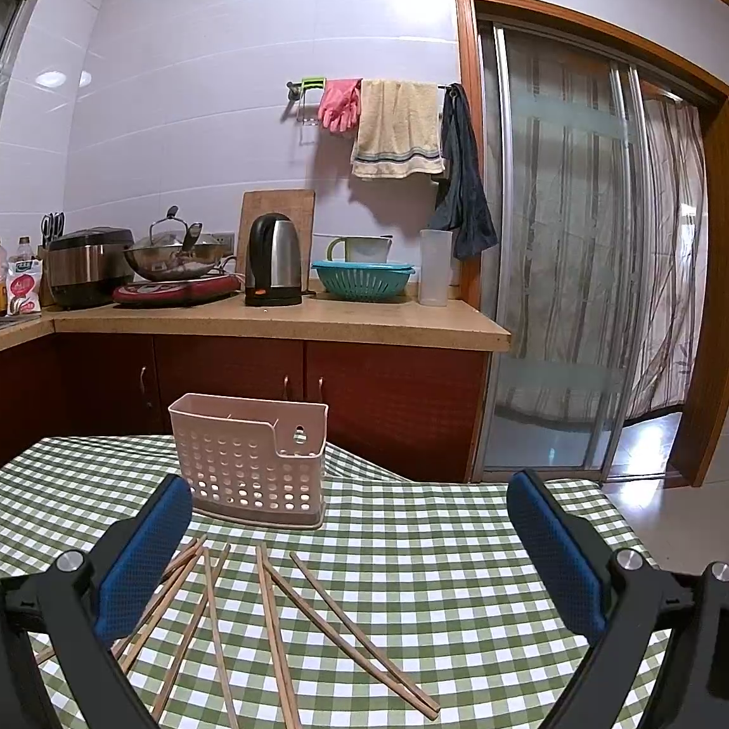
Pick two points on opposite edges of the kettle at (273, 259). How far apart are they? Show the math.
True size ≈ 13.3 cm
Edges: (246, 259), (300, 259)
Size in pixels = 300 - 246 = 54 px
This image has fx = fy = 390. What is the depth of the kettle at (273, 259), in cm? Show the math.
Distance from the camera = focal length · true size / size in pixels = 390 · 13.3 / 54 = 96.1 cm
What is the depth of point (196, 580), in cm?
34.8
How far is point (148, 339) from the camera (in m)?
0.817
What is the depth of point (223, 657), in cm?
25.8
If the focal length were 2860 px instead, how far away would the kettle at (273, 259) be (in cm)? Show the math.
Distance from the camera = focal length · true size / size in pixels = 2860 · 13.3 / 54 = 704.4 cm
